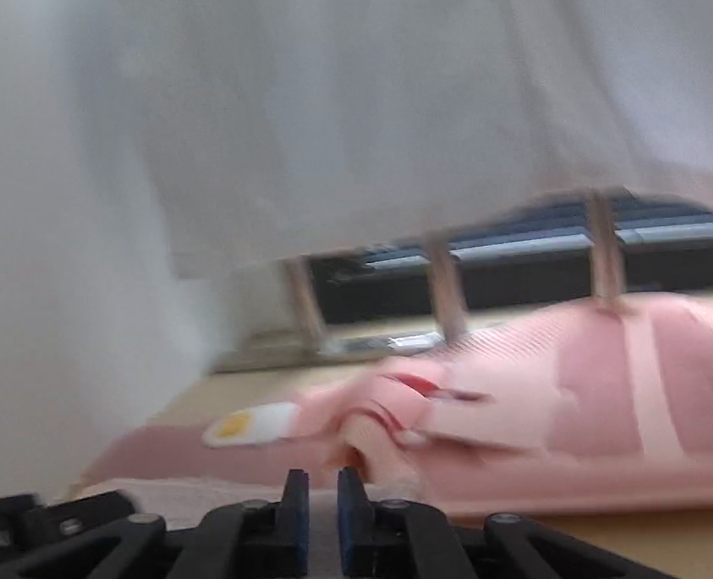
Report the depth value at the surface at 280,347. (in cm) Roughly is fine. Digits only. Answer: 57
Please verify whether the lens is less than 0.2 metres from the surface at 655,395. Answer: No
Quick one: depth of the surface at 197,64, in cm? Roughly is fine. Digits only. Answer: 37
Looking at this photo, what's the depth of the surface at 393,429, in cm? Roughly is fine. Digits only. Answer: 32
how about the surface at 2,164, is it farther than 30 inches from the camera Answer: No
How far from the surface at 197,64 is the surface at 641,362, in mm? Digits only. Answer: 400
